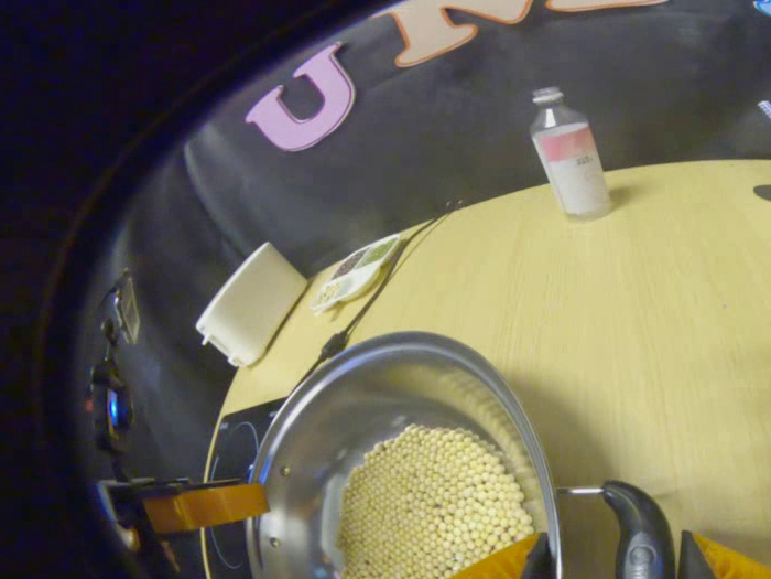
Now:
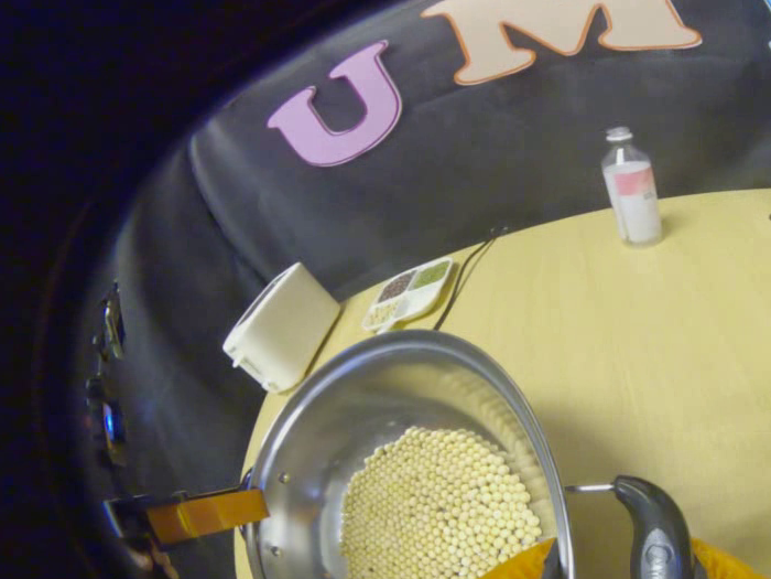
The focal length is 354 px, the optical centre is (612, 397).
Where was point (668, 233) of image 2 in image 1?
[618, 204]
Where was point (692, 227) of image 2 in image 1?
[651, 199]
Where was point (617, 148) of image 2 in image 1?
[545, 109]
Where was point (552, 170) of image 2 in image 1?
[506, 139]
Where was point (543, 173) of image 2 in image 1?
[497, 143]
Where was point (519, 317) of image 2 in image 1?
[431, 304]
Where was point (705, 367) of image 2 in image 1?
[593, 381]
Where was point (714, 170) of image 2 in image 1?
[696, 136]
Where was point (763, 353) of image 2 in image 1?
[679, 366]
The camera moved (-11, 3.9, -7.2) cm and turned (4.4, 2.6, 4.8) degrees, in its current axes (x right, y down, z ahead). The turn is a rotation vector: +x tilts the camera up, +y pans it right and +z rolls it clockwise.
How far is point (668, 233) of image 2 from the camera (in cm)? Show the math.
In image 1: (618, 204)
Lens distortion: too large to triangulate
Estimated depth: about 46.6 cm
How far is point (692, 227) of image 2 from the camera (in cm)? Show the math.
In image 1: (651, 199)
Lens distortion: too large to triangulate
Estimated depth: about 46.7 cm
